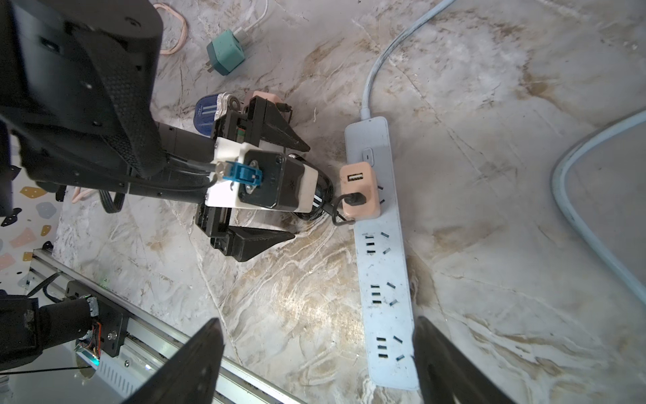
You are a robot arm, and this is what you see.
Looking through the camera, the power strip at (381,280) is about 20.5 centimetres away.
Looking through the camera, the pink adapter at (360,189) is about 17.6 centimetres away.
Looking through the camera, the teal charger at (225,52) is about 32.6 centimetres away.
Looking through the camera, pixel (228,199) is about 16.1 centimetres away.
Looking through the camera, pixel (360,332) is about 23.4 centimetres away.
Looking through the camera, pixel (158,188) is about 16.8 centimetres away.
